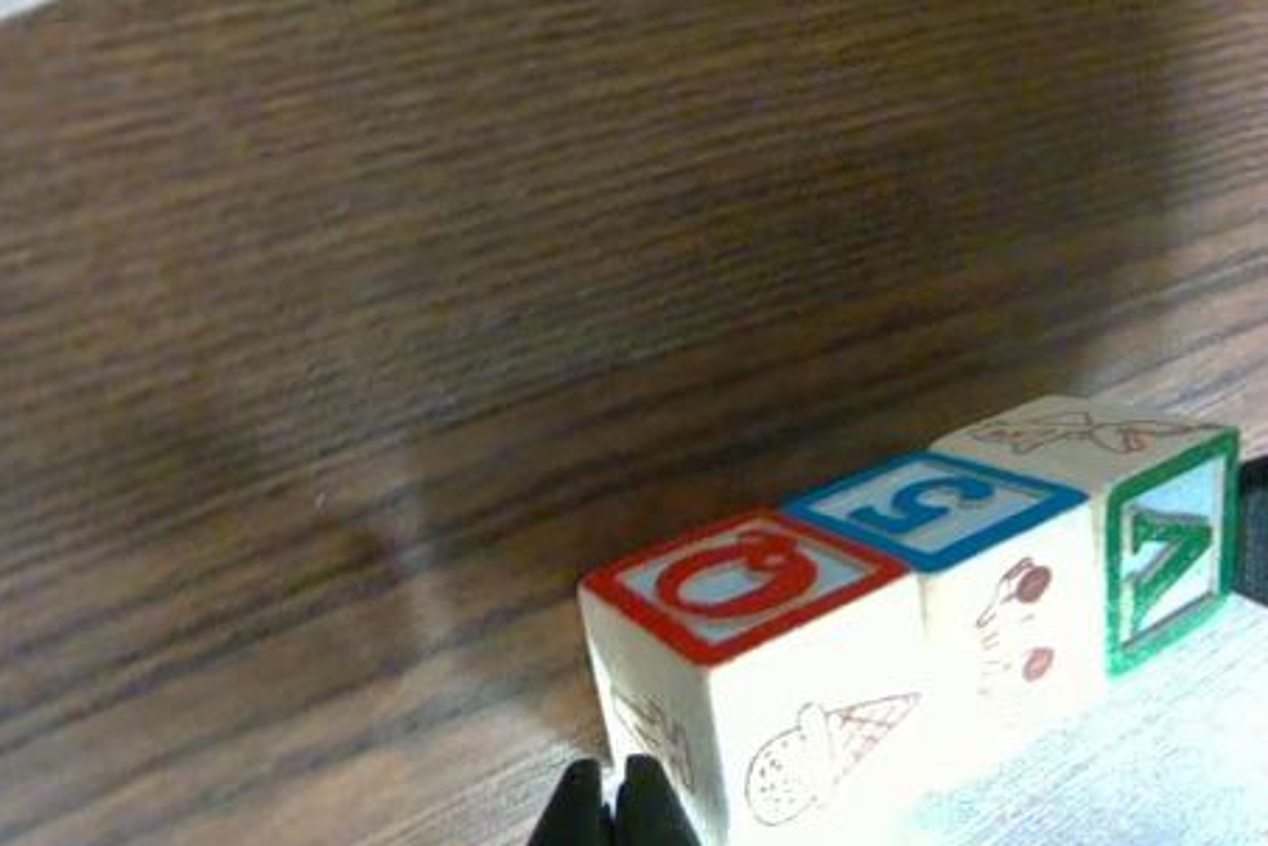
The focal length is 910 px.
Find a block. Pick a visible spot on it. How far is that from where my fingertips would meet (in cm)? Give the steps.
Where the fingertips would meet: at (612, 805), depth ≈ 9.5 cm
Block: at (1151, 463), depth ≈ 12.1 cm
Ahead = object depth − fingertip depth = 12.1 − 9.5 = 2.6 cm
Right of the fingertips ≈ 7.2 cm
Down from the fingertips ≈ -3.6 cm
Total distance = √(ahead² + right² + down²) = √(2.6² + 7.2² + (-3.6)²) = 8.5 cm
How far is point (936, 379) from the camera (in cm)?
13.9
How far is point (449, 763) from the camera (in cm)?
11.3
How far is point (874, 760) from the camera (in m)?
0.10
